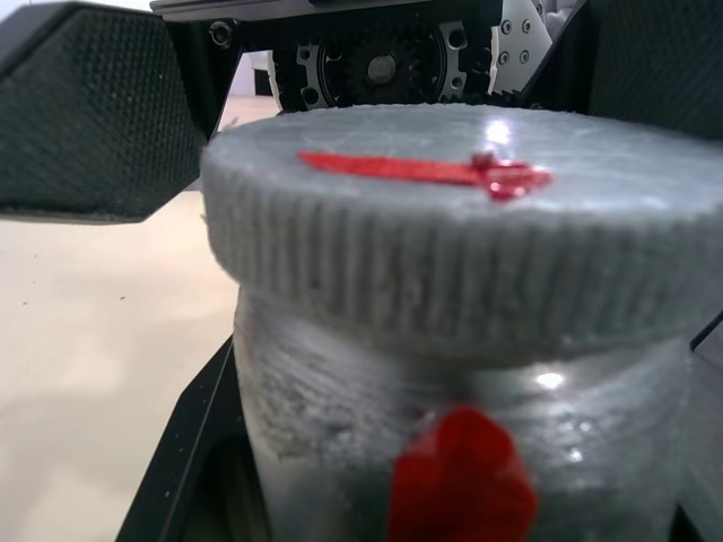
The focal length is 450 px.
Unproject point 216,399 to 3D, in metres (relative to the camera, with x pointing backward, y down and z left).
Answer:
(-0.069, 0.020, 0.023)

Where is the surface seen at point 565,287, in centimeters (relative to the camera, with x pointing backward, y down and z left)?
(-5.8, 0.2, -2.7)

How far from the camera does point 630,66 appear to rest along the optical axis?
7.9 centimetres

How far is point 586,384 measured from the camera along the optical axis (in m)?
0.063

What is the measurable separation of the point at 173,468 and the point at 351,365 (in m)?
0.028

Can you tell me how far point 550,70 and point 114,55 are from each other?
8.6cm

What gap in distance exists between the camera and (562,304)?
0.059m

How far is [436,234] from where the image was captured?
0.056m

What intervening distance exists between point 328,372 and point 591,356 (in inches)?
1.49

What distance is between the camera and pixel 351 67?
114mm

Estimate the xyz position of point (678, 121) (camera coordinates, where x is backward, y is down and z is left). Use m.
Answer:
(-0.073, -0.025, -0.053)

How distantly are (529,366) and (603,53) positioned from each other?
6.3 centimetres

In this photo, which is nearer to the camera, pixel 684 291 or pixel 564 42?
pixel 684 291

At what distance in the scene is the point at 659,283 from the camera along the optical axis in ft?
0.193

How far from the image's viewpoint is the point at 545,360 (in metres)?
0.061

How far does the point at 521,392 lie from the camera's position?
62 millimetres

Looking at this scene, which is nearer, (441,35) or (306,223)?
(306,223)

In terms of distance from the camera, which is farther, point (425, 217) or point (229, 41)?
point (229, 41)

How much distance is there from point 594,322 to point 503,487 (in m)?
0.026

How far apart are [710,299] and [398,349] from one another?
4.4 cm

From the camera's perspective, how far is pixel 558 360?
6.2 centimetres
